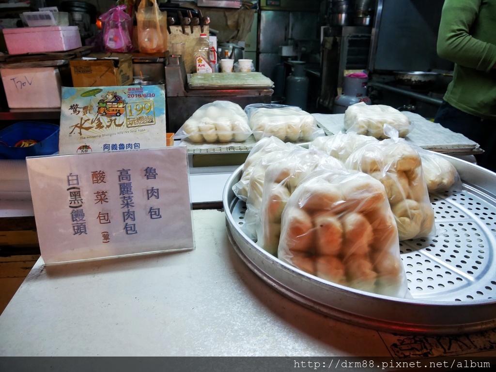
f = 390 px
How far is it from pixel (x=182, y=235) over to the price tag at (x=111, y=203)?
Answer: around 0.162 meters
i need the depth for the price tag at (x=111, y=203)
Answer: around 0.806 meters
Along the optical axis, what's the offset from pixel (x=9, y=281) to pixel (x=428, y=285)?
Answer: around -0.439 meters
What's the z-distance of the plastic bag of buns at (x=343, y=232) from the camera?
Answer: around 0.706 meters
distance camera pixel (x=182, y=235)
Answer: around 0.844 meters
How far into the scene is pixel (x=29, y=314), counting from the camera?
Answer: around 0.730 meters
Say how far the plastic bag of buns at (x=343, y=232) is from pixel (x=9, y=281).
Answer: around 1.043 meters
